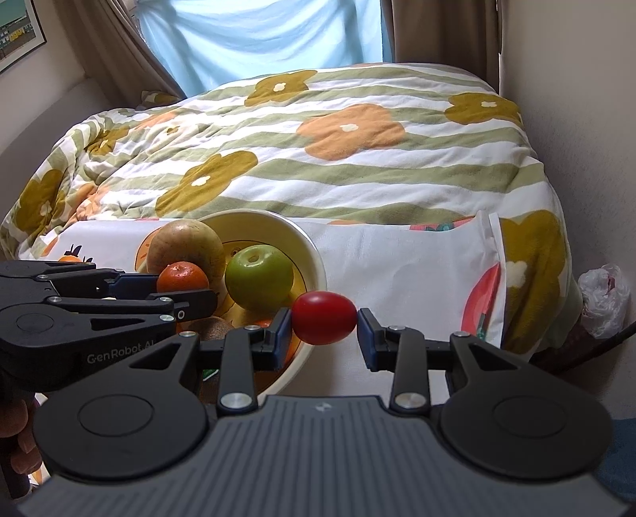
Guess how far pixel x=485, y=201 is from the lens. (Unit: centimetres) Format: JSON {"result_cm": 49.7}
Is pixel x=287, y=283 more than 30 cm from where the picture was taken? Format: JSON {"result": false}
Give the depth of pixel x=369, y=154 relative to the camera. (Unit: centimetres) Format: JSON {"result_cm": 66.4}
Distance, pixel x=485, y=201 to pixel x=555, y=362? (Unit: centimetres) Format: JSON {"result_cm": 40.3}
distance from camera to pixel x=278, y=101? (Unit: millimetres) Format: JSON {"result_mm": 950}
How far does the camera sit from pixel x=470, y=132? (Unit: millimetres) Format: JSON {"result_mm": 627}
